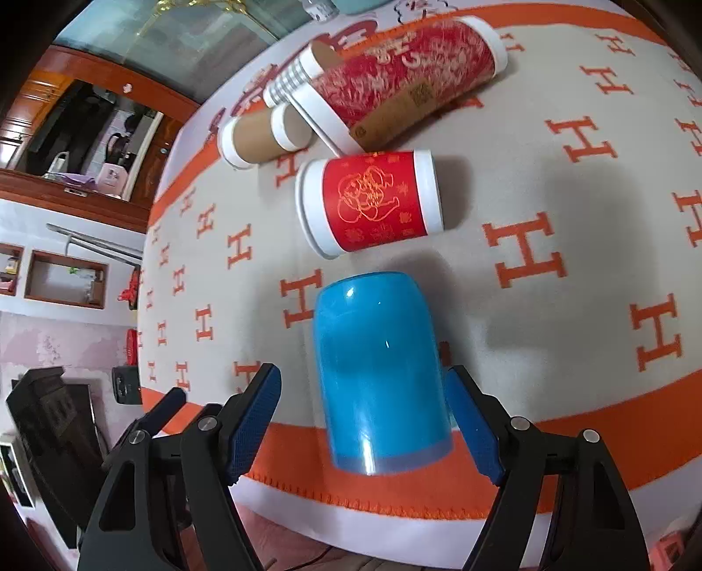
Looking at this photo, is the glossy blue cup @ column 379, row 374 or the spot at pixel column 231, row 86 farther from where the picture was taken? The spot at pixel column 231, row 86
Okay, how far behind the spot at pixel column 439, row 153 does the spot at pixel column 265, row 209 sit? Approximately 0.084 metres
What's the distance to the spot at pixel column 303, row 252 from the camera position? Approximately 0.223 metres
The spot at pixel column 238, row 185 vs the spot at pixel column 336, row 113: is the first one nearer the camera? Nope
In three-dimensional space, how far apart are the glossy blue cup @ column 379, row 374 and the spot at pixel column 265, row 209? Approximately 0.215 metres
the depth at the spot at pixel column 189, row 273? Approximately 0.332 metres
